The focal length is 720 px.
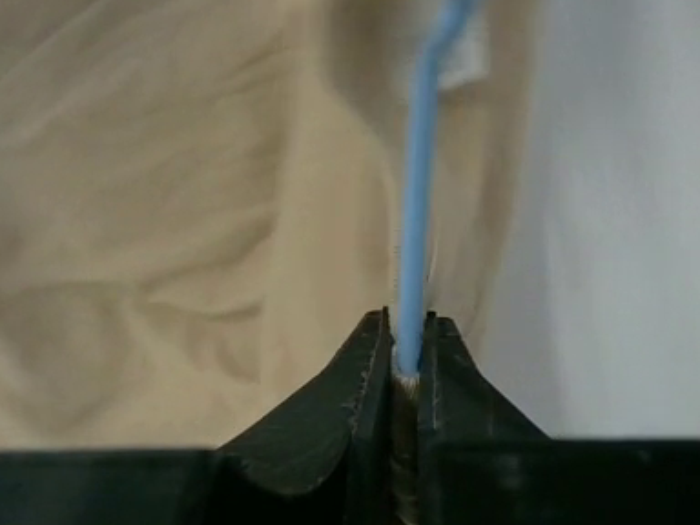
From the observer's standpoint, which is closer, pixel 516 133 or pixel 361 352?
pixel 361 352

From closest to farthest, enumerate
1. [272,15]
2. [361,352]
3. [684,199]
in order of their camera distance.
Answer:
[361,352]
[684,199]
[272,15]

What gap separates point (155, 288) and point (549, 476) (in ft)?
1.14

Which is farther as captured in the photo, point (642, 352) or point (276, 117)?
point (276, 117)

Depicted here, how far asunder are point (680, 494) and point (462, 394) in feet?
0.22

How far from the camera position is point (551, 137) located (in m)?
0.33

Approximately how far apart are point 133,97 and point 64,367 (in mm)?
132

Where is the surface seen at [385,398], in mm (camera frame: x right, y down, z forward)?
(6, 21, 110)

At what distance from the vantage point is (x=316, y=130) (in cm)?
33.0

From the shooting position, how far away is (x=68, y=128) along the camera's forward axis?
35.3cm

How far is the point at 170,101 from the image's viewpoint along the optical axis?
0.35 meters

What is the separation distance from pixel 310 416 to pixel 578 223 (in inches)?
10.18

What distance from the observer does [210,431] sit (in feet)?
1.16

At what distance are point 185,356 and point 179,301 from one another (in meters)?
0.03

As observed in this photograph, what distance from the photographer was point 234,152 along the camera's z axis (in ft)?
1.14

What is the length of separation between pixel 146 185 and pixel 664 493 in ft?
1.11

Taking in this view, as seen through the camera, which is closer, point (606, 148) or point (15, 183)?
point (606, 148)

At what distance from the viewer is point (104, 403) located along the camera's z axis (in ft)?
1.18

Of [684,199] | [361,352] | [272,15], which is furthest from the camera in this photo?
[272,15]

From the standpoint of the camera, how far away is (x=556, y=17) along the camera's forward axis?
12.91 inches

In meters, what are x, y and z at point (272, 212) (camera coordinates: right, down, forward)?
(-0.036, -0.024, 0.347)

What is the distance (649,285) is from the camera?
31.6 cm

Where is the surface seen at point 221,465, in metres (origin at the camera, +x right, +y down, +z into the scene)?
(-0.007, 0.011, 0.041)
